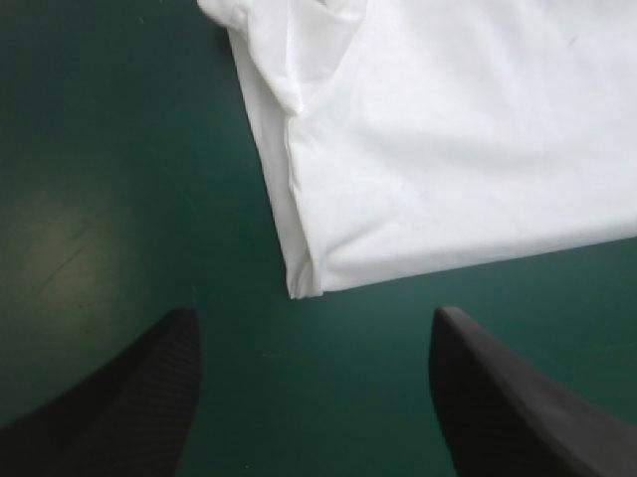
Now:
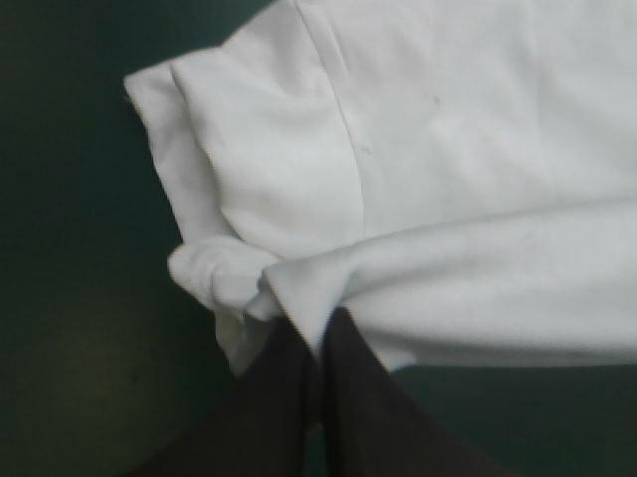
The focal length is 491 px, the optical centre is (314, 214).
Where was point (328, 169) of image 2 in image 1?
out of view
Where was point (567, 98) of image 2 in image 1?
out of view
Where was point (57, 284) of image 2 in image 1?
out of view
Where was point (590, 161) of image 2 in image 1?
out of view
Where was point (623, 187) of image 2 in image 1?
out of view
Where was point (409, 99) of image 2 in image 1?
out of view
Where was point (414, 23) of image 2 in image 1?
out of view
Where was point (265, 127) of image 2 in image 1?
out of view
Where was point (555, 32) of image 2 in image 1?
out of view
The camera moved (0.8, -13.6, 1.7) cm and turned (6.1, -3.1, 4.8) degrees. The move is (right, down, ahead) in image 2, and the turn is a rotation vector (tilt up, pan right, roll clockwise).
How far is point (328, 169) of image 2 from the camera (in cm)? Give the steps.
Match in image 1: out of view, so can't triangulate
Depth by eye ≈ 21.5 cm
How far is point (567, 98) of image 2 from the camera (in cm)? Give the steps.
Match in image 1: out of view, so can't triangulate
Depth by eye ≈ 22.3 cm
